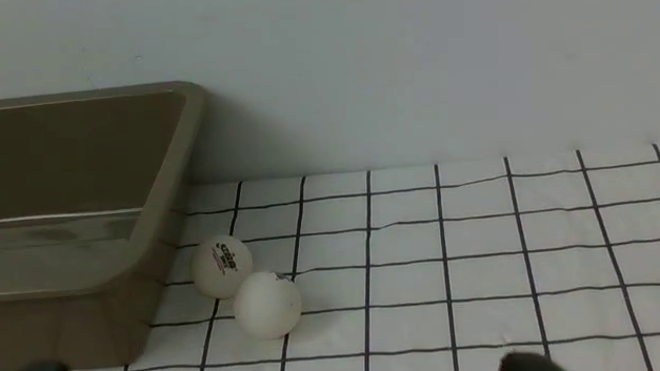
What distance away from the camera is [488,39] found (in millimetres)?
625

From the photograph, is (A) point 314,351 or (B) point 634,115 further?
(B) point 634,115

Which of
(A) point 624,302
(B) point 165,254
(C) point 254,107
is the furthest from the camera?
(C) point 254,107

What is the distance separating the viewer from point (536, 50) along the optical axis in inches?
24.61

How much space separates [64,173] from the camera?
0.697m

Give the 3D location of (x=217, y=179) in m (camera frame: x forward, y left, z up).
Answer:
(0.714, 0.085, 0.005)

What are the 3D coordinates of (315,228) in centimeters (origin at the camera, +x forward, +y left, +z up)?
(64.5, 1.0, -2.9)

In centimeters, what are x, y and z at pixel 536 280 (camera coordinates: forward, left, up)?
(56.2, -11.8, -5.4)

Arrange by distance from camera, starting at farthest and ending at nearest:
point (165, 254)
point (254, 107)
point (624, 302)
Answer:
point (254, 107) → point (165, 254) → point (624, 302)

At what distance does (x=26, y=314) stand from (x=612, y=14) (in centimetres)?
39.4

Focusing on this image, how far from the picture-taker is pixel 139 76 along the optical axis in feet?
2.193

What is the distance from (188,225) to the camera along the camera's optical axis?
67.5 centimetres

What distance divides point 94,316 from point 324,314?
5.37 inches

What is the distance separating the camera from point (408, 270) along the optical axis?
590mm

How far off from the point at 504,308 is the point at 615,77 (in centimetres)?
18.3

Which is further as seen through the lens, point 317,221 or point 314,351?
point 317,221

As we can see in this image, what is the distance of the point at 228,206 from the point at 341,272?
125 mm

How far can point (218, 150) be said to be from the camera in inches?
27.53

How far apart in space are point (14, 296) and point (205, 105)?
0.656 ft

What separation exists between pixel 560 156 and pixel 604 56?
0.075 m

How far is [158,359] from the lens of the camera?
560 millimetres

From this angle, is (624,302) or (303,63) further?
(303,63)

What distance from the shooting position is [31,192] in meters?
0.707
